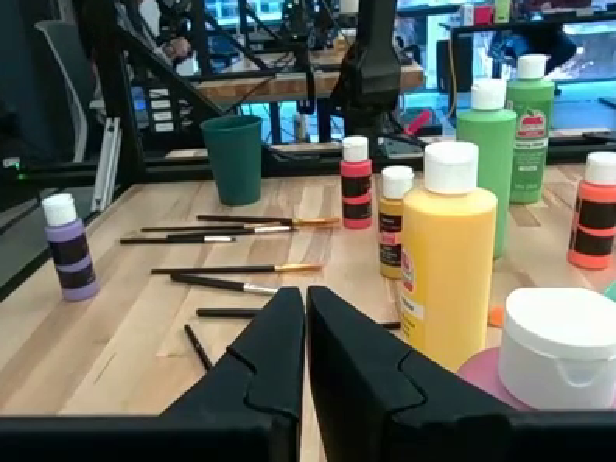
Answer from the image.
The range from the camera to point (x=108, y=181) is 71.0 centimetres.
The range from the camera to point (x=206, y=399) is 6.1 centimetres.
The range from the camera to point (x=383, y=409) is 6.3 centimetres.
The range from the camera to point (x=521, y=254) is 50.2 centimetres.
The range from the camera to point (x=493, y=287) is 45.2 centimetres.
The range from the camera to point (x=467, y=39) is 382.3 centimetres.
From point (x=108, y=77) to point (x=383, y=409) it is 76.0 centimetres.
